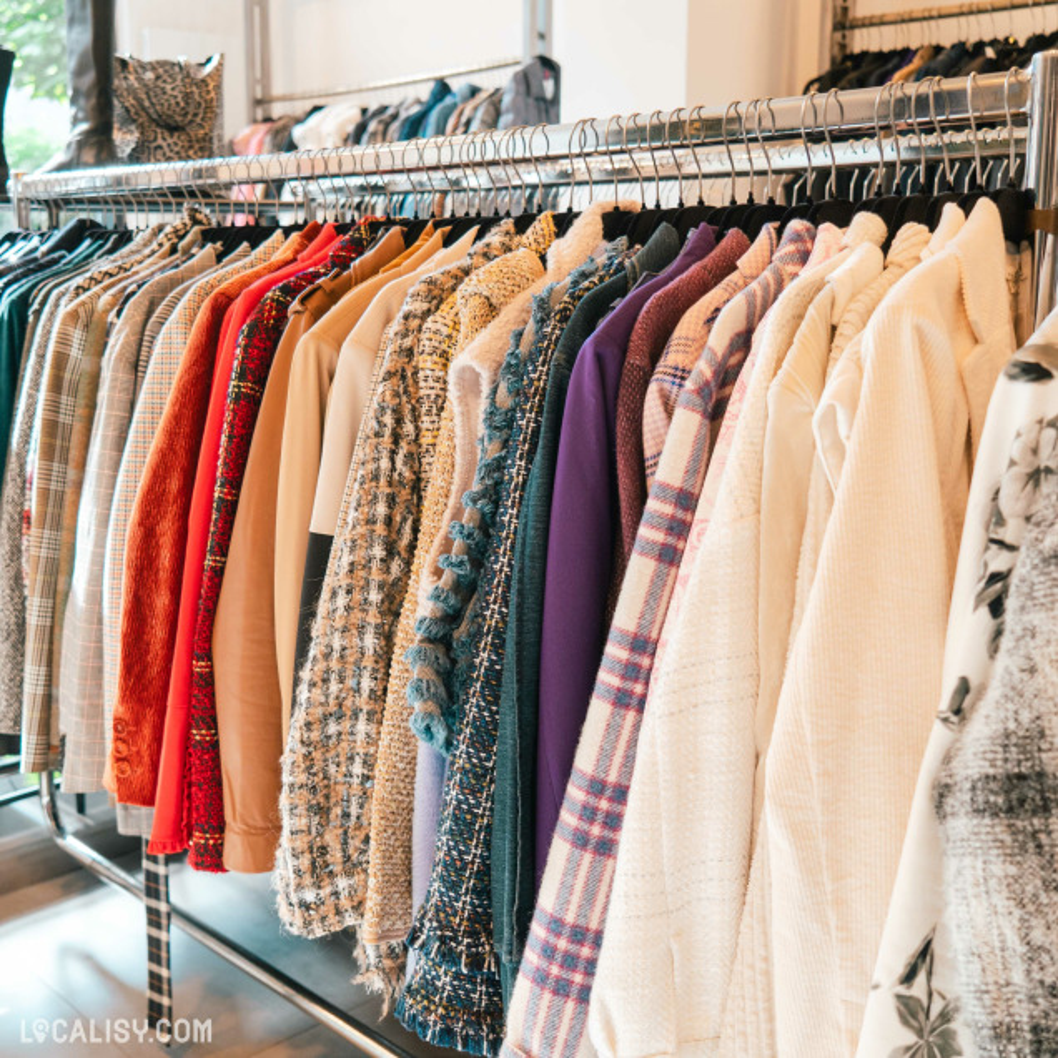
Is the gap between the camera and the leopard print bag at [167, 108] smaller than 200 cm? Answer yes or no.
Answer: No.
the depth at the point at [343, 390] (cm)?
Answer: 204.6 cm.
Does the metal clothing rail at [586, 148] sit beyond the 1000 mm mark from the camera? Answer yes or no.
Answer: Yes.
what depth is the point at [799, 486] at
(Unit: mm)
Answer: 1639 mm.
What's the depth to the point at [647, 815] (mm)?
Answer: 1643 mm.
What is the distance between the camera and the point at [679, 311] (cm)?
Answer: 182.9 cm.
